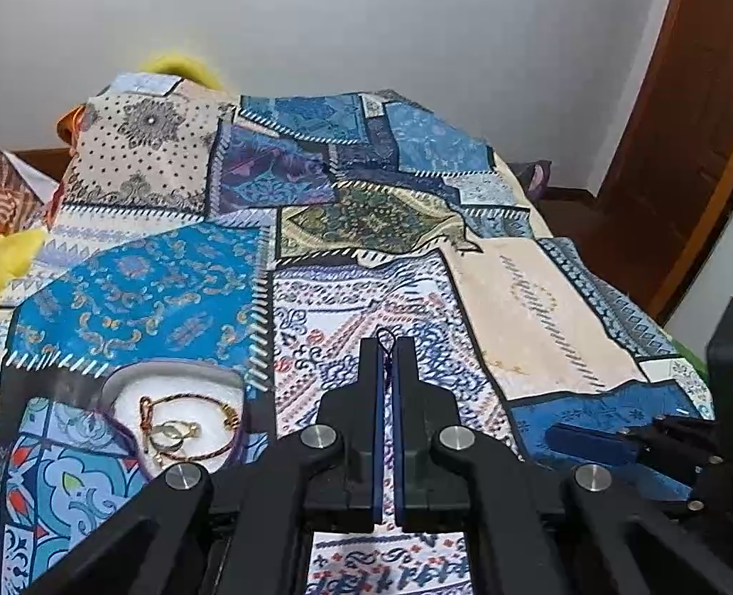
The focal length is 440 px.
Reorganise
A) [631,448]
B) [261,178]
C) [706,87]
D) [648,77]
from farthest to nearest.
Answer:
1. [648,77]
2. [706,87]
3. [261,178]
4. [631,448]

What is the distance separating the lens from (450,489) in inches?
2.82

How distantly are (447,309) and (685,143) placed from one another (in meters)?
1.882

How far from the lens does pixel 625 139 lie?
1.864m

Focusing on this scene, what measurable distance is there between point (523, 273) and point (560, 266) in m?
0.060

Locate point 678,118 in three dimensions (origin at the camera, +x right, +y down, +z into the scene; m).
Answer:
(1.432, -0.778, 1.497)

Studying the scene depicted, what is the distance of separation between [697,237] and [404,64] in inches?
46.84

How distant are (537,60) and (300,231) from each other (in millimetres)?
1623

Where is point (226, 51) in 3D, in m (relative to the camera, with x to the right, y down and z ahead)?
(-0.480, -0.801, 1.234)

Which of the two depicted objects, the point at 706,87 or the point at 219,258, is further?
the point at 706,87

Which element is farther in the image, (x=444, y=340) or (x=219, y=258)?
(x=219, y=258)

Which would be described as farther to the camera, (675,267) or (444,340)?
(675,267)

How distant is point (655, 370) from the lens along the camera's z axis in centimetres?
35.1

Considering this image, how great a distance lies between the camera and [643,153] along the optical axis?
175.1cm

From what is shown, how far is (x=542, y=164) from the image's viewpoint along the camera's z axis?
5.429 feet

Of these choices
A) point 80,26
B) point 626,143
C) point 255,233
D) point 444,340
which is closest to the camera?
point 444,340

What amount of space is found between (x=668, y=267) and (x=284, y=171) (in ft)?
5.683

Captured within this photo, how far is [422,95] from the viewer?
156.2cm

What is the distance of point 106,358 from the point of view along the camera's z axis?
0.927 ft

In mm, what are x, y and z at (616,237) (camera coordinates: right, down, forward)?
(1278, -277, 1957)

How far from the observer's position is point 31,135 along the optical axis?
3.806 ft

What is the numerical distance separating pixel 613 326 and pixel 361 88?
4.478 feet

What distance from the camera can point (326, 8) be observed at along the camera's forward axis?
1224mm
